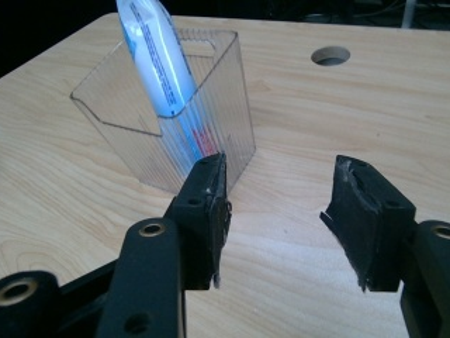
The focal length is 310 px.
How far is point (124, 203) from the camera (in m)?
0.292
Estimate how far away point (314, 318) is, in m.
0.196
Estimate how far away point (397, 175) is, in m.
0.256
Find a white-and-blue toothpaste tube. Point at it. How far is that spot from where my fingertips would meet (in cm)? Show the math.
Where the fingertips would meet: at (279, 186), depth ≈ 11.2 cm
White-and-blue toothpaste tube: at (146, 24), depth ≈ 19.6 cm
Ahead = object depth - fingertip depth = 19.6 - 11.2 = 8.4 cm
Right of the fingertips ≈ -7.9 cm
Down from the fingertips ≈ -9.9 cm
Total distance = √(ahead² + right² + down²) = √(8.4² + (-7.9)² + (-9.9)²) = 15.2 cm
